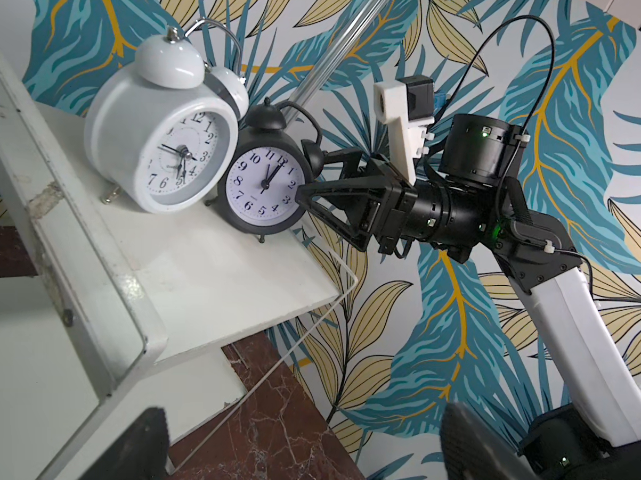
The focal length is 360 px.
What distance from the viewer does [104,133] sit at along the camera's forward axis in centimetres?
19.1

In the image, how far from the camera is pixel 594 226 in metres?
0.679

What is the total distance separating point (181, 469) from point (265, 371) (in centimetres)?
29.2

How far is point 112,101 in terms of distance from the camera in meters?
0.188

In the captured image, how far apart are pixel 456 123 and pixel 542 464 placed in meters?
0.372

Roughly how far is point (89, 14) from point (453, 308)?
0.794m

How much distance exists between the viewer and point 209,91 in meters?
0.205

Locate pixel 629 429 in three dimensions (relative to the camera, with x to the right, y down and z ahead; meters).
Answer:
(0.307, 0.176, 0.384)

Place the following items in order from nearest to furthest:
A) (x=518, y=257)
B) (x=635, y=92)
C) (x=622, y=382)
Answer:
(x=518, y=257) < (x=622, y=382) < (x=635, y=92)

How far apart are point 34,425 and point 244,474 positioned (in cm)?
38.6

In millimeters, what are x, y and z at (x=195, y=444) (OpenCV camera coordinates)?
(-187, 284, 544)

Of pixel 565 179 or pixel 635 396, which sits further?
pixel 565 179

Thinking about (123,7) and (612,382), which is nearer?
(612,382)

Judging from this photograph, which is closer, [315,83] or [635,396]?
[635,396]

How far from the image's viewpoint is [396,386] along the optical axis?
2.680ft

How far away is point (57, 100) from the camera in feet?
1.677

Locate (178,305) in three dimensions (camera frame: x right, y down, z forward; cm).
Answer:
(-8.0, 3.4, 19.9)

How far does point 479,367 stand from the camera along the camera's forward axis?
75.4 cm

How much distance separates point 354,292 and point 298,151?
0.575 m

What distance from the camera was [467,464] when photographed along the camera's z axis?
8.6 centimetres

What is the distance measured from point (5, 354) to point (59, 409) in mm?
60

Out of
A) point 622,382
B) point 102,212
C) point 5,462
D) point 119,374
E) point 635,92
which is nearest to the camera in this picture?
point 119,374

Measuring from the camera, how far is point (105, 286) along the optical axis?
0.170 meters
